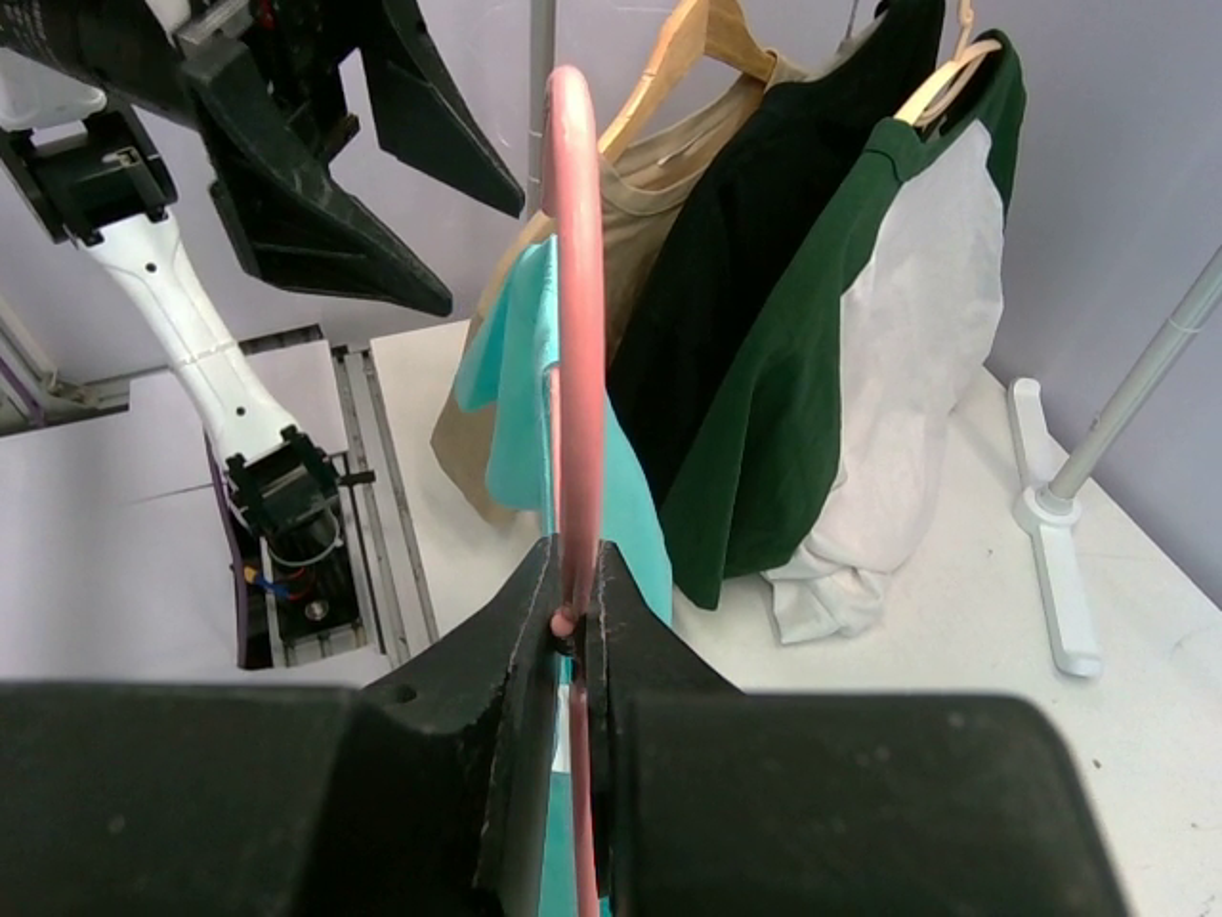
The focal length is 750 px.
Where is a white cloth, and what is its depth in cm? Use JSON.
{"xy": [923, 306], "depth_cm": 67.2}
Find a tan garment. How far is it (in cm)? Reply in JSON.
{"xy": [646, 186], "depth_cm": 58.6}
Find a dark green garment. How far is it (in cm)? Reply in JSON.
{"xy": [753, 482], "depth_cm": 55.2}
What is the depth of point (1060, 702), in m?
0.639
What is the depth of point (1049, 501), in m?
0.737
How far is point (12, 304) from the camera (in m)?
0.756
